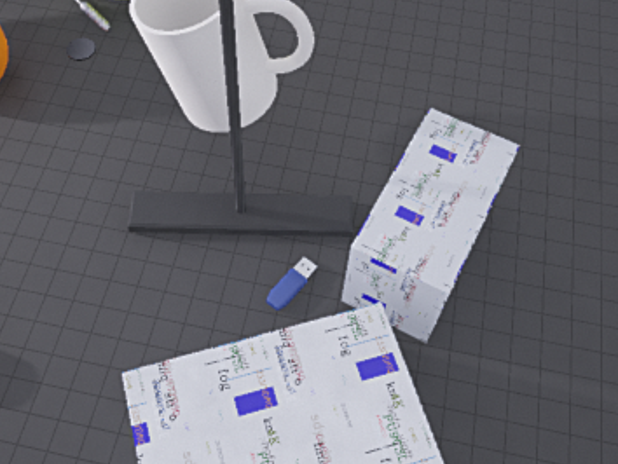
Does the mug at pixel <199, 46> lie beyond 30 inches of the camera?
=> no
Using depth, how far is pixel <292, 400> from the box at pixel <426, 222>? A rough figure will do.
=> 5 inches
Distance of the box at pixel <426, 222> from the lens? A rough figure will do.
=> 18 inches
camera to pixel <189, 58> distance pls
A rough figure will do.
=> 18 inches
